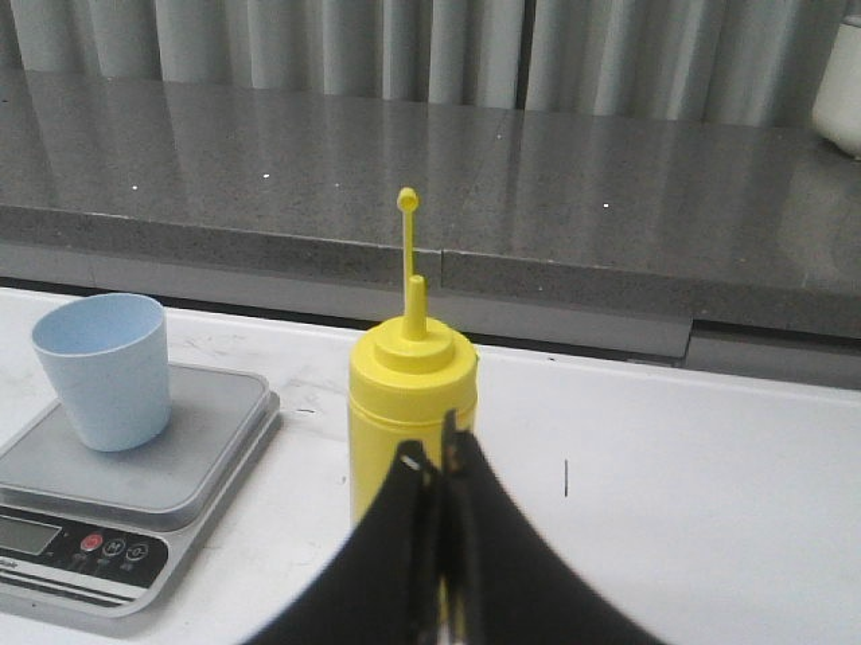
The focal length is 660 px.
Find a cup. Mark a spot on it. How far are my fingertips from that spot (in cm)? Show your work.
Where the fingertips would meet: at (443, 488), depth ≈ 11.7 cm
Cup: at (102, 390), depth ≈ 39.5 cm
Forward = object depth − fingertip depth = 39.5 − 11.7 = 27.8 cm
Right of the fingertips ≈ -19.4 cm
Down from the fingertips ≈ 1.7 cm
Distance = √(forward² + right² + down²) = √(27.8² + (-19.4)² + 1.7²) = 33.9 cm
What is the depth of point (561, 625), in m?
0.063
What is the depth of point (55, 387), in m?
0.399
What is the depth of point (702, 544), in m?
0.426
